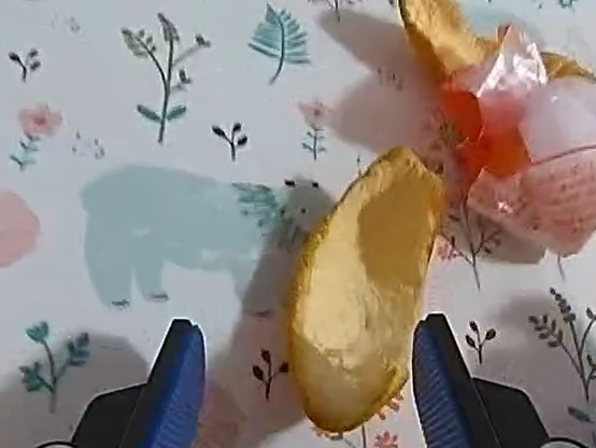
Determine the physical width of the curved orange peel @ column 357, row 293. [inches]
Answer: 1.2
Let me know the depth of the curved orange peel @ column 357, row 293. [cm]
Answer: 14.5
